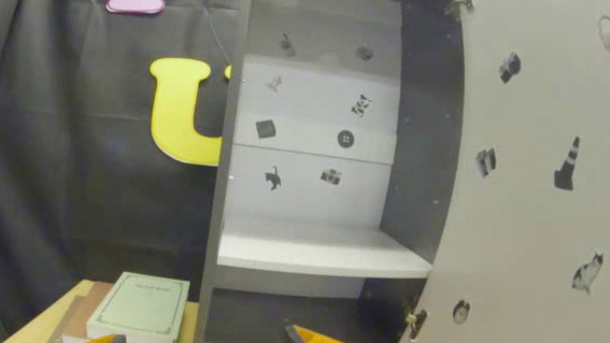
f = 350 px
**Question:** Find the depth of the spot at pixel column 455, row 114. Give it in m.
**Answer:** 0.578 m

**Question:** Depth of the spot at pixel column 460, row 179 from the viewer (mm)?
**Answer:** 538 mm

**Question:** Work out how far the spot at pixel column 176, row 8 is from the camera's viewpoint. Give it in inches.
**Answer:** 37.0 in

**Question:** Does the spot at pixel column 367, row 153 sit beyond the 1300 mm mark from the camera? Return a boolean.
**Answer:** False

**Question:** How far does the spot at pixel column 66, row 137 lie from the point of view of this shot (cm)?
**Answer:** 83.1 cm

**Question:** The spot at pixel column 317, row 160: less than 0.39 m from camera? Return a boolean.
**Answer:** False

